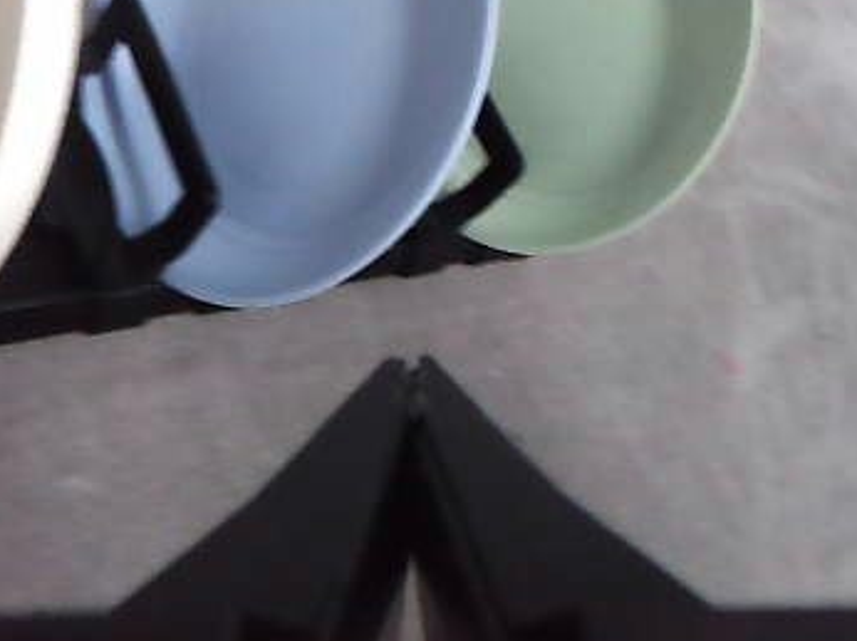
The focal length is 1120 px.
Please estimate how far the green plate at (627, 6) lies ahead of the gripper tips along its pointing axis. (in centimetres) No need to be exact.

40

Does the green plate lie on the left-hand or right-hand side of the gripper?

right

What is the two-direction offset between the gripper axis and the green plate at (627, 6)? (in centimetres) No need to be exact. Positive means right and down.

[10, 4]

